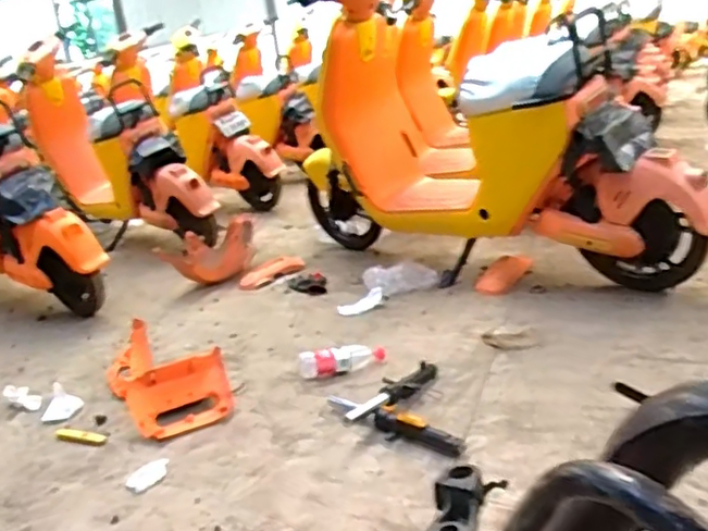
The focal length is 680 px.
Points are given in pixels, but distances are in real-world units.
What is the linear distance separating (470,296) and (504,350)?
401mm

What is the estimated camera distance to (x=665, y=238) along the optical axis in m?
1.877

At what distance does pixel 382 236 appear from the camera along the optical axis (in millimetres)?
2669

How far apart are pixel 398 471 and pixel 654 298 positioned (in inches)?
41.34

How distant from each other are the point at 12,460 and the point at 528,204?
1.510 m

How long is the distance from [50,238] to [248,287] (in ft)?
2.200

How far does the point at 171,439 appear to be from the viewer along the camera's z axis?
1479 millimetres

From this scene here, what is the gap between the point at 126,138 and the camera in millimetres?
2742

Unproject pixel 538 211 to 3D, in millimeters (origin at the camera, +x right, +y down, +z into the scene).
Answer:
(537, -157, 2016)

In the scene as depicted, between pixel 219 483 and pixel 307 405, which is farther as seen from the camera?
pixel 307 405

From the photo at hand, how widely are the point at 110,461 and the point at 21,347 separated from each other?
0.730 metres

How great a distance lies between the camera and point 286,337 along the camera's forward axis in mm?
1999

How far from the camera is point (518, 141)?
1940 millimetres

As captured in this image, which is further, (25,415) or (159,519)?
(25,415)

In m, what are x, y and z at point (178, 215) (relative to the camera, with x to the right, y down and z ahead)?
(-0.726, -0.205, 2.795)

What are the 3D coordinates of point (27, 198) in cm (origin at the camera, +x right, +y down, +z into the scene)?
(-102.3, -21.0, 208.9)

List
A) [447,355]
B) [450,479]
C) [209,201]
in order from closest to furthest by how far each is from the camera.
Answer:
[450,479], [447,355], [209,201]

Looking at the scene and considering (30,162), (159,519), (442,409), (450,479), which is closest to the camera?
(450,479)

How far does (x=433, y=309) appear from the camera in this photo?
80.32 inches

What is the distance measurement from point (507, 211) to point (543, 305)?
0.982 feet

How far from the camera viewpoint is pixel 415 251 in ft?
8.586

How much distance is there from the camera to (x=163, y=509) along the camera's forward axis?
1.260 m
